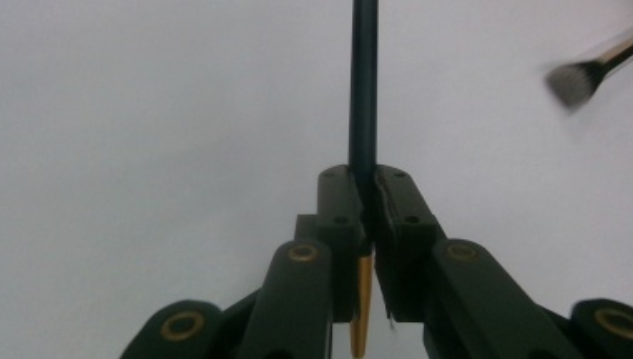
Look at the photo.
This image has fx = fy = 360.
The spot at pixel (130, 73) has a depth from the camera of 166 millimeters.
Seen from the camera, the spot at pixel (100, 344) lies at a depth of 137 millimeters.
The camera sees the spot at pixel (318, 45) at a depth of 187 millimeters.
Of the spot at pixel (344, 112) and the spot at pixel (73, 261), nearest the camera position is the spot at pixel (73, 261).
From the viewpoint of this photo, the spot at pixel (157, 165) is 157 millimeters away.
